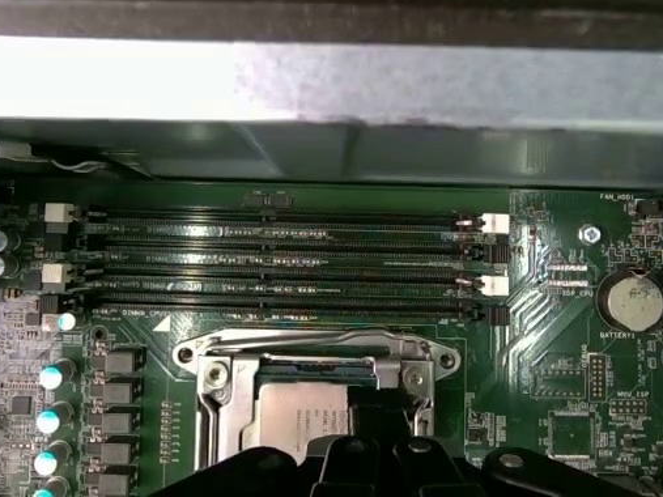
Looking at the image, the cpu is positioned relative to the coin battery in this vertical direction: down.
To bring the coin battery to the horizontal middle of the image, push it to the left.
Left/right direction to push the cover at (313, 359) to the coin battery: right.
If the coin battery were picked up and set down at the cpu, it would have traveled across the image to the left.
